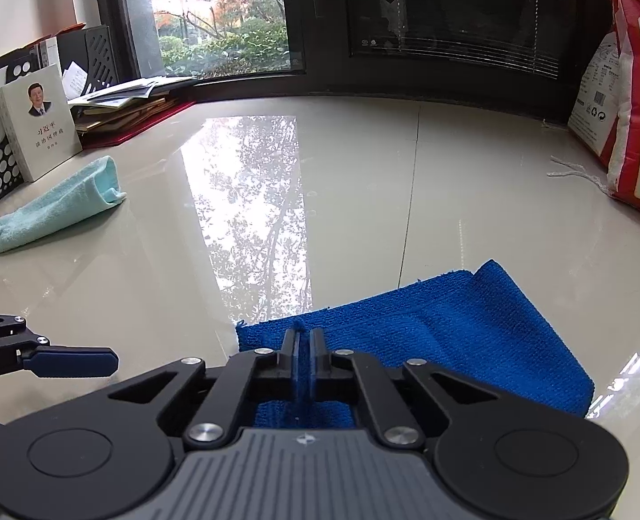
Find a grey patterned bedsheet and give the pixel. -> I can't answer that: there isn't a grey patterned bedsheet in the photo.
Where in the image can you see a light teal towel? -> 47,210
